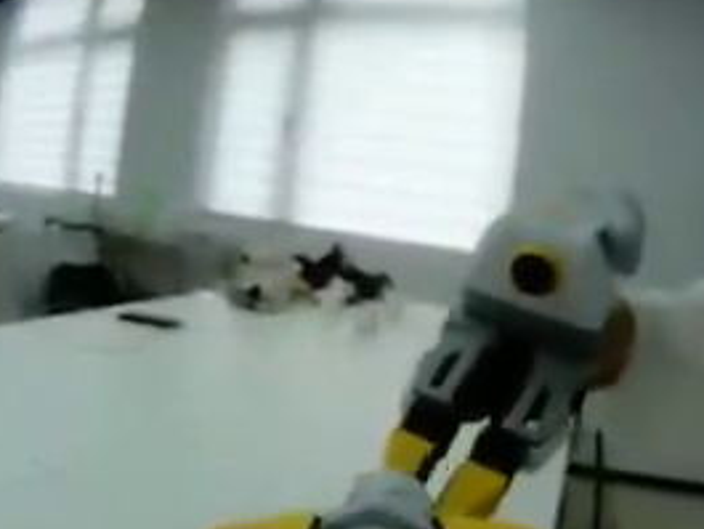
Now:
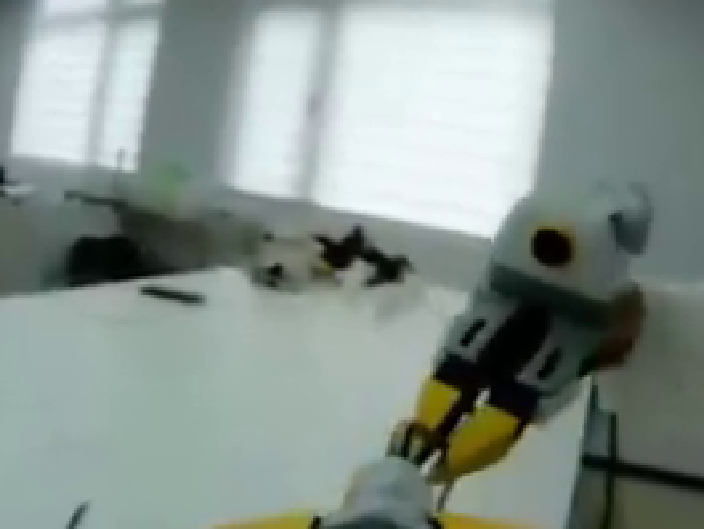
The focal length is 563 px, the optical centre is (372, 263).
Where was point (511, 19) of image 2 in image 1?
[484, 32]
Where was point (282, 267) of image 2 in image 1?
[261, 288]
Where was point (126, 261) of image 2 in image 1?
[105, 287]
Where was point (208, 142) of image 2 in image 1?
[185, 164]
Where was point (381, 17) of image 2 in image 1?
[354, 34]
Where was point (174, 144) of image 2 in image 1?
[151, 167]
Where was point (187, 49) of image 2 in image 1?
[162, 71]
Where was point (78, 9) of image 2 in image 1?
[53, 33]
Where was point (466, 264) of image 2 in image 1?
[445, 277]
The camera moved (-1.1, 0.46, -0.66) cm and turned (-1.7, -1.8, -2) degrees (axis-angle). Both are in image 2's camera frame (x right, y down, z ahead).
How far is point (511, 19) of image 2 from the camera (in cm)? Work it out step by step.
Same point in image 1: (484, 32)
Lens distortion: too large to triangulate
Depth by eye ≈ 233.7 cm
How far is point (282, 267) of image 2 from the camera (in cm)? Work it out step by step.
Same point in image 1: (261, 288)
Lens distortion: small
With the camera's turn undone = (261, 288) rotated by (1.7, 1.8, 2) degrees = (279, 268)
Disparity in x = 279 - 282 = -3 px, too small to triangulate
Depth by eye ≈ 167.1 cm
